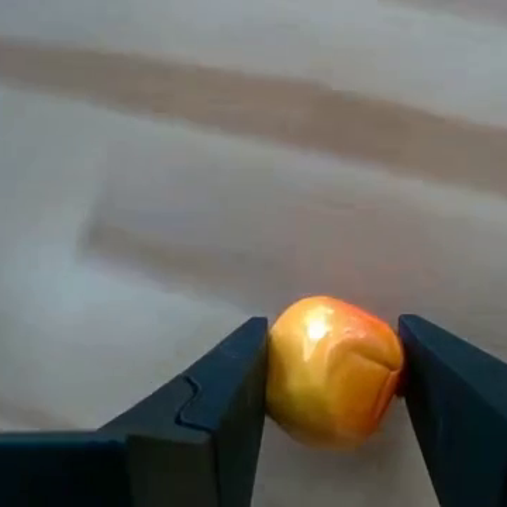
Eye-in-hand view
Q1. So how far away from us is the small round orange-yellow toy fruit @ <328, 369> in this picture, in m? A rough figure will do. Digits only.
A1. 0.09

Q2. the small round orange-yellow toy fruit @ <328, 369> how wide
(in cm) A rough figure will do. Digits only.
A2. 3

